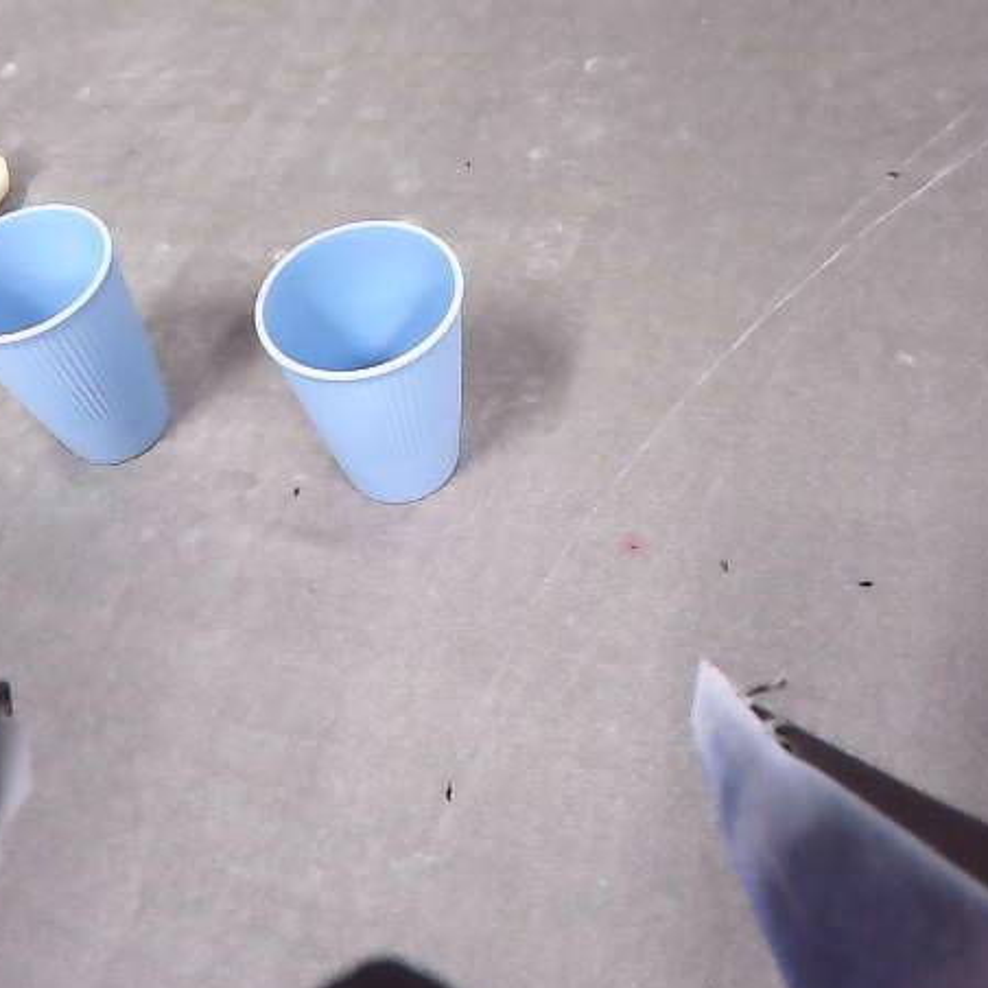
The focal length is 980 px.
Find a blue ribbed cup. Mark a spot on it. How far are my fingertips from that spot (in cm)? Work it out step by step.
Where the fingertips would meet: pixel (368, 711), depth: about 13.4 cm
Blue ribbed cup: pixel (29, 293), depth: about 46.8 cm
Ahead = object depth - fingertip depth = 46.8 - 13.4 = 33.4 cm
Right of the fingertips: about -16.1 cm
Down from the fingertips: about -13.4 cm
Distance = sqrt(ahead^2 + right^2 + down^2) = sqrt(33.4^2 + (-16.1)^2 + (-13.4)^2) = 39.4 cm
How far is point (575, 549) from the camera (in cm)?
42.5
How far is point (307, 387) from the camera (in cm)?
37.9
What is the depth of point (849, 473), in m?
0.418
